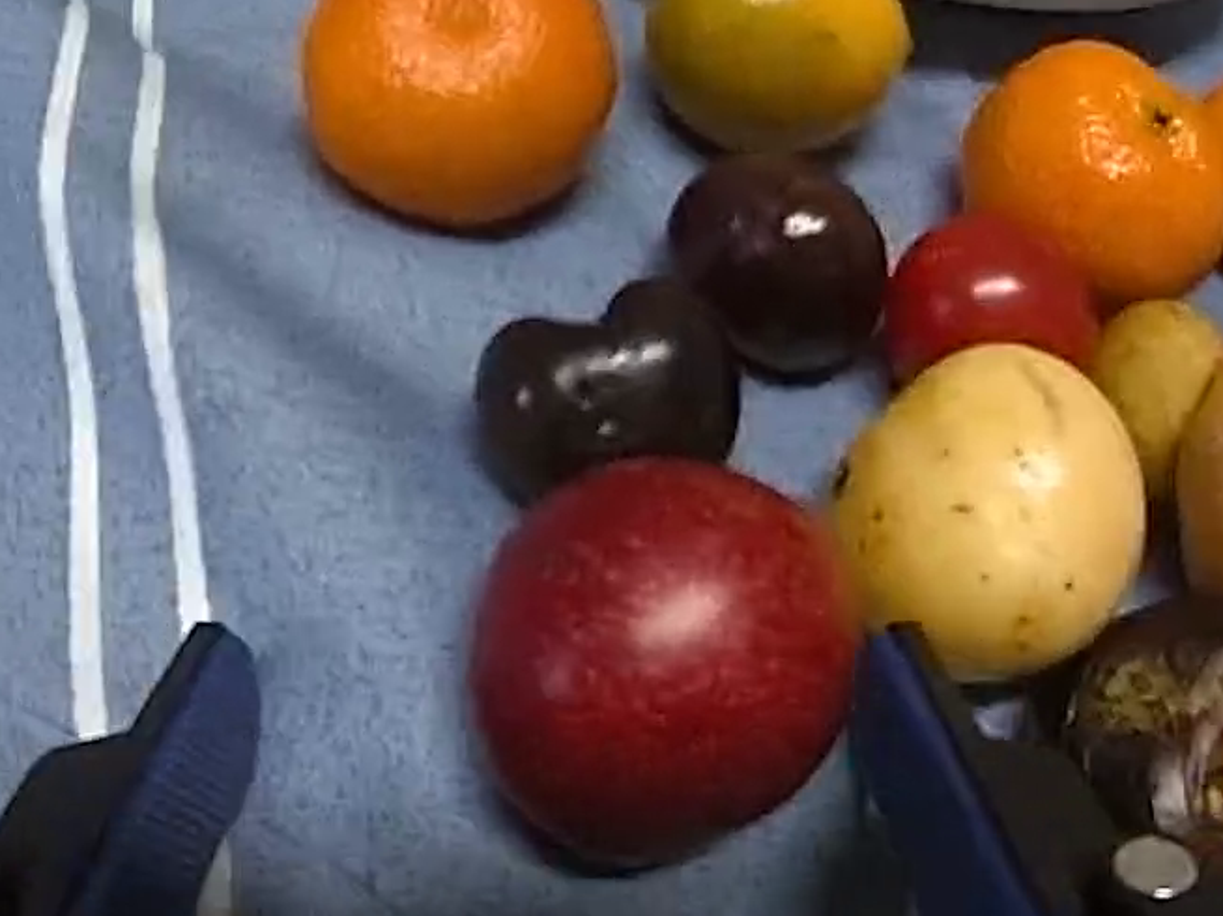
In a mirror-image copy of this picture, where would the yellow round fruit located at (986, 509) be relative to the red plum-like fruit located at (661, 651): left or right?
left
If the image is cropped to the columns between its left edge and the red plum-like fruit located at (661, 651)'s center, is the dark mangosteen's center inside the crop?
no
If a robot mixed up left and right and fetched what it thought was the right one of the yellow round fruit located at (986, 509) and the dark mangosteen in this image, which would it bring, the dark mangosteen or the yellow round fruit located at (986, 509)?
the yellow round fruit
